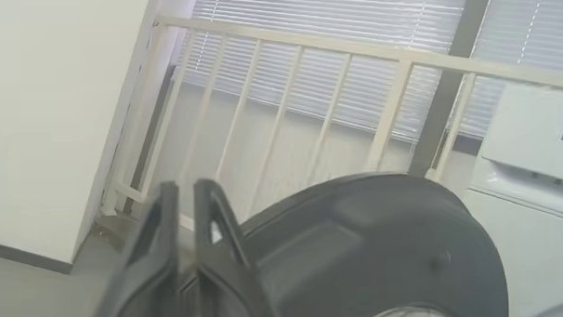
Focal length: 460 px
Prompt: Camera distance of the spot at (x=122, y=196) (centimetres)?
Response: 189.1 centimetres.

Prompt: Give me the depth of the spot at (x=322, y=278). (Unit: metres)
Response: 0.271 metres.

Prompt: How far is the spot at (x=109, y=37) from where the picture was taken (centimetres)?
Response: 160.9 centimetres.

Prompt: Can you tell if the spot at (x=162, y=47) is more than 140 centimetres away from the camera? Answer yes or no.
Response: Yes.

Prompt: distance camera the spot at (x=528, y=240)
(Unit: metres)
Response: 0.567 metres.

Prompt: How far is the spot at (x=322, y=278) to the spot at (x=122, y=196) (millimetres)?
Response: 1772 millimetres.

